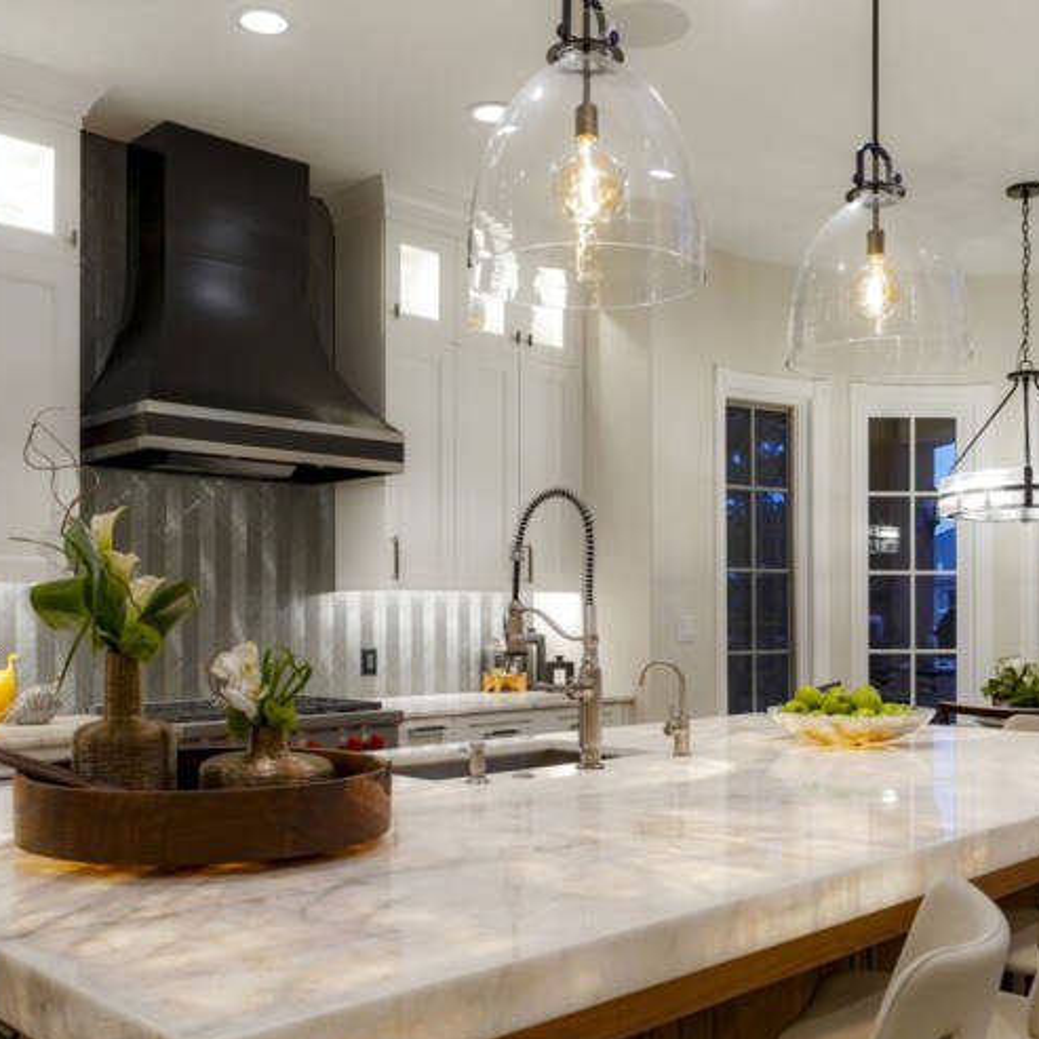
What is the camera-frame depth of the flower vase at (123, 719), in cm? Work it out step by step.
Edge pixels: (122, 654), (122, 789)
Actual size across the line of sight ≈ 17.8 cm
Apparent size = 789 − 654 = 135 px
Focal length ≈ 1250 px
Depth = focal length × actual size / apparent size = 1250 × 17.8 / 135 = 164.8 cm
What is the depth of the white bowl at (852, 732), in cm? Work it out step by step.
Edge pixels: (772, 720), (931, 719)
Actual size across the line of sight ≈ 36.4 cm
Apparent size = √((931 − 772)² + (720 − 719)²) = 159 px
Depth = focal length × actual size / apparent size = 1250 × 36.4 / 159 = 286.2 cm
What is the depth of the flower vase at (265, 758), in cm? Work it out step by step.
Edge pixels: (197, 774), (332, 762)
Actual size across the line of sight ≈ 17.6 cm
Apparent size = √((332 − 197)² + (774 − 762)²) = 136 px
Depth = focal length × actual size / apparent size = 1250 × 17.6 / 136 = 161.8 cm
